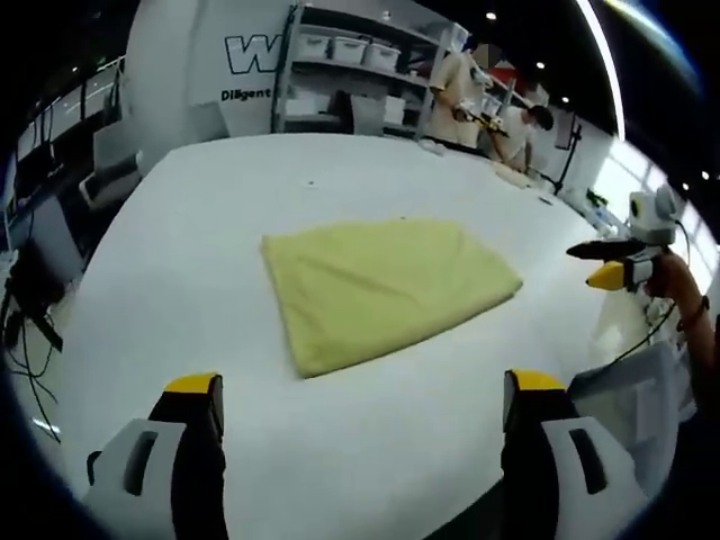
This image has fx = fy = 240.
Depth reading at the spot at x=210, y=272?
Approx. 10.3 inches.
Depth reading at the spot at x=294, y=413?
Approx. 6.7 inches.
Depth reading at the spot at x=352, y=235?
Approx. 14.4 inches.
Depth reading at the spot at x=267, y=435?
Approx. 5.9 inches.
Depth reading at the spot at x=378, y=122?
Approx. 72.2 inches.
Depth reading at the spot at x=518, y=221?
Approx. 24.2 inches.
What's the z-distance of the spot at x=279, y=416 from the camera?
Approx. 6.5 inches.
